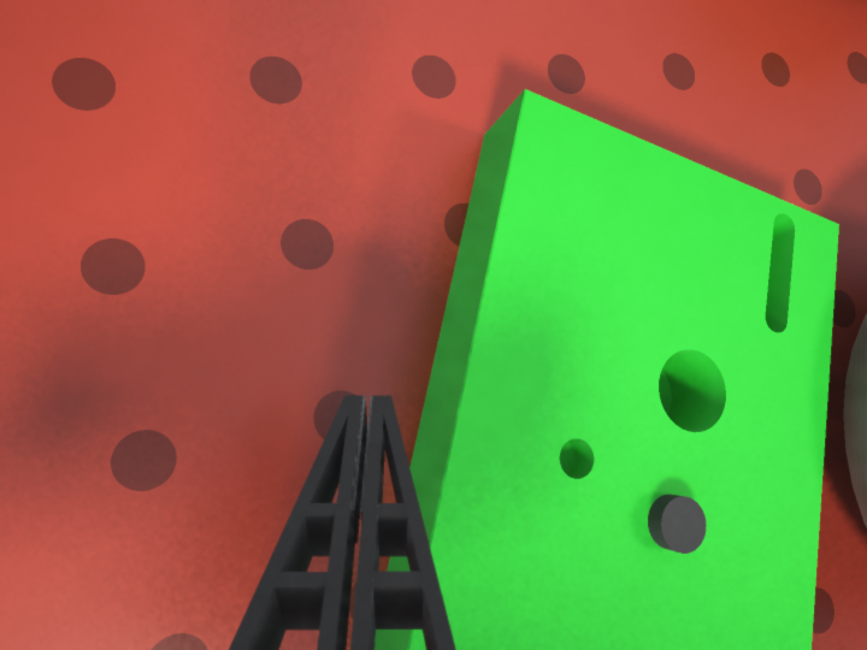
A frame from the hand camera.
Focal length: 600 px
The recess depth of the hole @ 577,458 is 1.0 cm.
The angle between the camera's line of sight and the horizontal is 69°.
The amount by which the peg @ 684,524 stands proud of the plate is 0.6 cm.
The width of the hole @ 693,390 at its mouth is 2.7 cm.
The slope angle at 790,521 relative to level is 0°.
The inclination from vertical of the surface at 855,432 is 35°.
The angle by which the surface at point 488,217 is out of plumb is 0°.
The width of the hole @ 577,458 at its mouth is 1.2 cm.
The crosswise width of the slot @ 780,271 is 1.0 cm.
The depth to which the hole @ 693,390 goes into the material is 2.6 cm.
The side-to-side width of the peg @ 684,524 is 1.7 cm.
